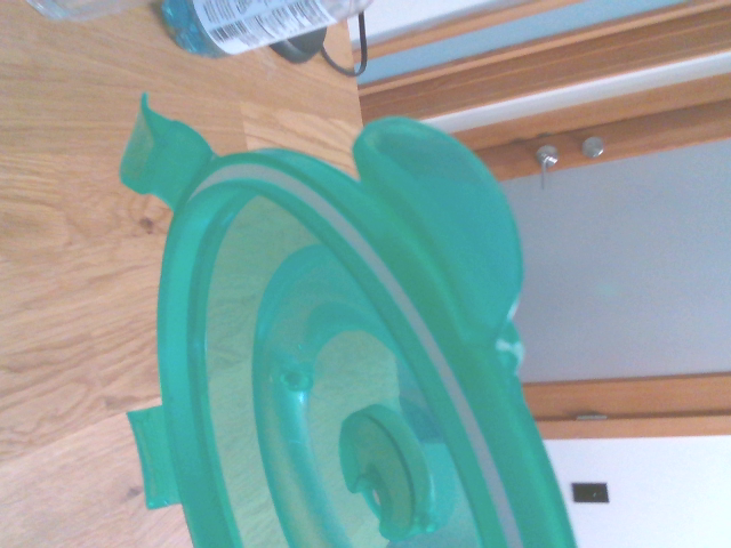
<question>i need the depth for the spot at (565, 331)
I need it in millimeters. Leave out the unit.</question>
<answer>2031</answer>
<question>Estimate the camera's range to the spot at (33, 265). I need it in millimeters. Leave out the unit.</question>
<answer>387</answer>
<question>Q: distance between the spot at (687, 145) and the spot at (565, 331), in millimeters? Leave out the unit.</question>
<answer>603</answer>
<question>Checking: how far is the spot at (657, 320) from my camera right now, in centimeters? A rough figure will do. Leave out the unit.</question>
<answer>191</answer>
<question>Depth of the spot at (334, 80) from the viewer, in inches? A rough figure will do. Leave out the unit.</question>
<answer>29</answer>
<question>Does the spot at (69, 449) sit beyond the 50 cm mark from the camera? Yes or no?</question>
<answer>No.</answer>
